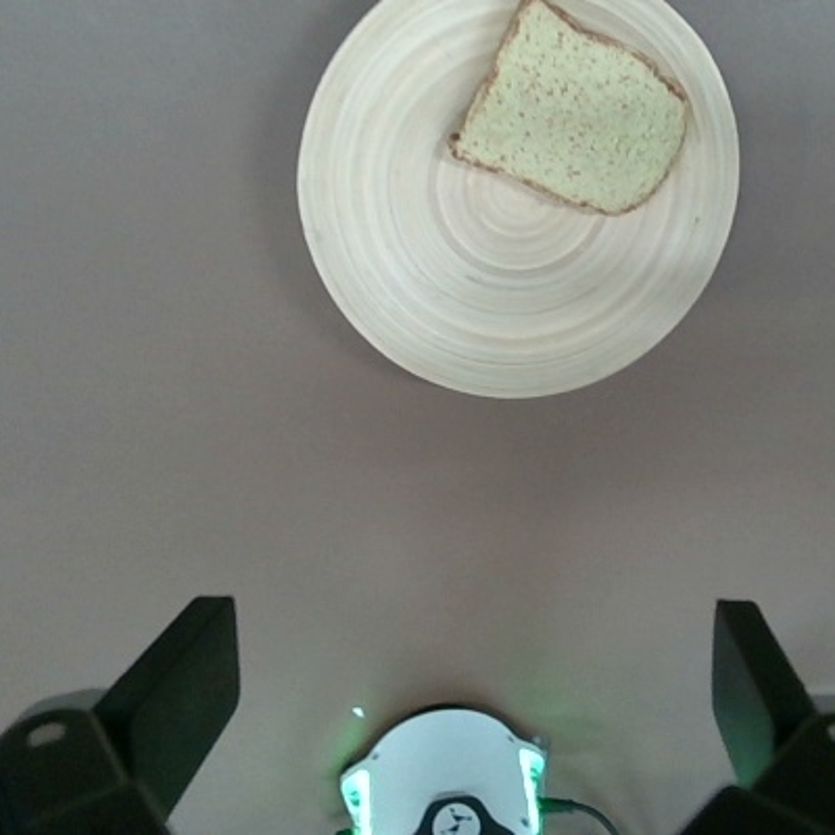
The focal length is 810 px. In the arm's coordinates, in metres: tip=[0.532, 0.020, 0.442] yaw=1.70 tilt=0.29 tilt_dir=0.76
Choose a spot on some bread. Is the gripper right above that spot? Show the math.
Bread: pixel (573, 113)
Where the gripper would land: (404, 243)
Offset right in the picture ≈ 0.115 m
Offset up in the picture ≈ 0.086 m
Picture right, in the arm's axes = (cos(yaw), sin(yaw)) = (cos(1.70), sin(1.70)) = (-0.129, 0.992)
Picture up, in the arm's axes = (-sin(yaw), cos(yaw)) = (-0.992, -0.129)
Move = offset right * picture right + offset up * picture up = 0.115 * (-0.129, 0.992) + 0.086 * (-0.992, -0.129) = (-0.100, 0.103) m
Goal = tip + move = (0.532, 0.020) + (-0.100, 0.103) = (0.432, 0.123) m
Distance to move = sqrt((-0.100)^2 + 0.103^2) = 0.144 m
Lined up (within 0.02 m)? 0.144 >= 0.02, so no
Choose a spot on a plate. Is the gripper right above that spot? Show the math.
Plate: pixel (499, 291)
Where the gripper would land: (404, 243)
Offset right in the picture ≈ 0.067 m
Offset up in the picture ≈ -0.040 m
Picture right, in the arm's axes = (cos(yaw), sin(yaw)) = (cos(1.70), sin(1.70)) = (-0.129, 0.992)
Picture up, in the arm's axes = (-sin(yaw), cos(yaw)) = (-0.992, -0.129)
Move = offset right * picture right + offset up * picture up = 0.067 * (-0.129, 0.992) + (-0.040) * (-0.992, -0.129) = (0.031, 0.072) m
Goal = tip + move = (0.532, 0.020) + (0.031, 0.072) = (0.563, 0.092) m
Distance to move = sqrt(0.031^2 + 0.072^2) = 0.078 m
Lined up (within 0.02 m)? 0.078 >= 0.02, so no
